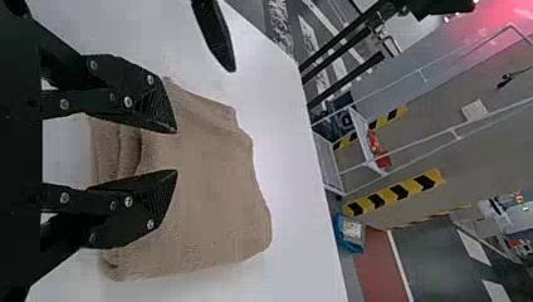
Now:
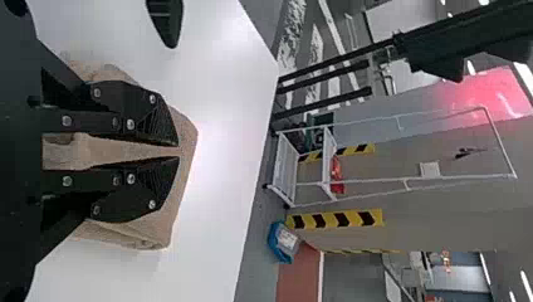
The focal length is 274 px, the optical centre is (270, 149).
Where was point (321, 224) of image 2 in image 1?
[380, 203]
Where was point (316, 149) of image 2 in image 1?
[346, 132]
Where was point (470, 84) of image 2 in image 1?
[487, 7]
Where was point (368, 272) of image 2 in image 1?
[441, 236]
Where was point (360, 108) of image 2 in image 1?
[374, 77]
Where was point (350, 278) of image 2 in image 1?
[425, 248]
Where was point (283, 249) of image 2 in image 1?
[351, 240]
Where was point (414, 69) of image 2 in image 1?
[420, 16]
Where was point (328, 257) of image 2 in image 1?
[396, 234]
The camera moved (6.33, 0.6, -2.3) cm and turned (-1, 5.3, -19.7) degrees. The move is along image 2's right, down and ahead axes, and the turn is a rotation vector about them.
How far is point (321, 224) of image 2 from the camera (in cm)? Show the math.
Match in image 1: (380, 203)
Lens distortion: small
With the camera's turn undone = (380, 203) rotated by (1, -5.3, 19.7) degrees = (329, 225)
Parallax in x = 329 − 321 = 8 px, too small to triangulate
Depth by eye ≈ 222.1 cm
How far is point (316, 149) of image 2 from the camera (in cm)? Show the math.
Match in image 1: (346, 132)
Lens distortion: small
With the camera's turn undone = (346, 132) rotated by (1, -5.3, 19.7) degrees = (322, 150)
Parallax in x = 322 − 316 = 6 px, too small to triangulate
Depth by eye ≈ 271.1 cm
